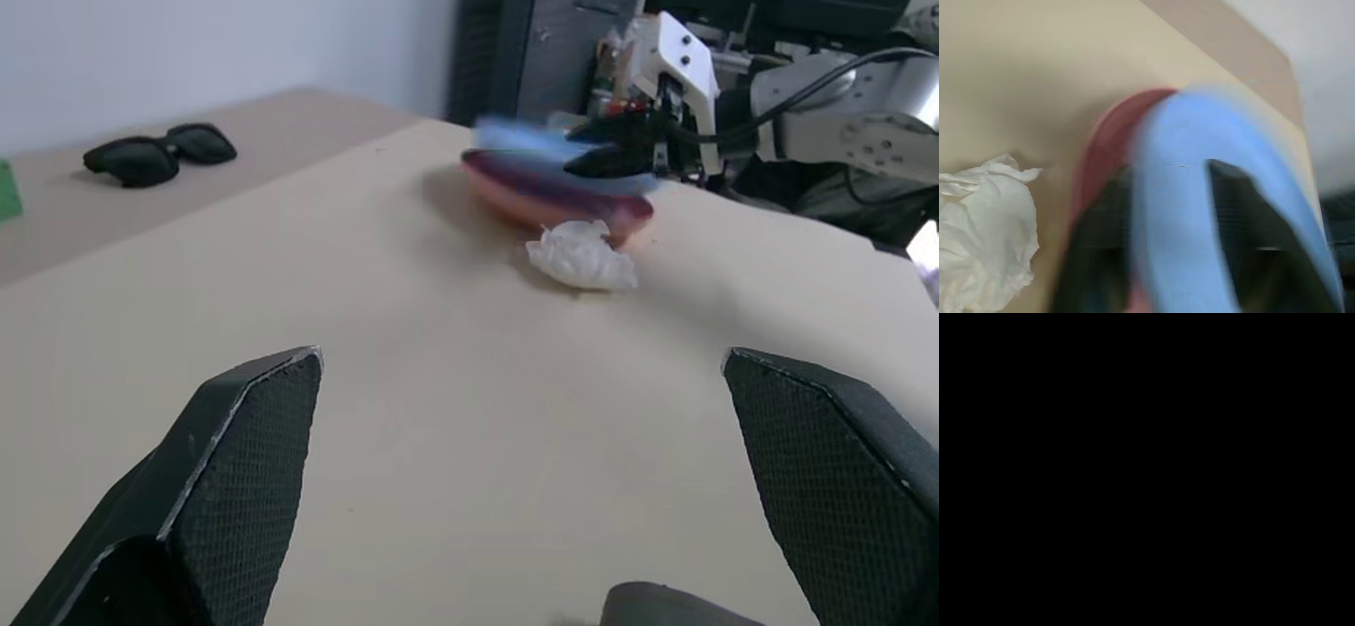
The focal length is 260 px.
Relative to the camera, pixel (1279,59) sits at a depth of 0.533m.
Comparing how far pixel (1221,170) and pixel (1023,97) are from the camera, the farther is pixel (1023,97).
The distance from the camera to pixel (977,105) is 0.157m.
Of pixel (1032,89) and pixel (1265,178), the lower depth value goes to pixel (1032,89).
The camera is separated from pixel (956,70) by 0.160m.
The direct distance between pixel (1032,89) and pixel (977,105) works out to 0.039m.
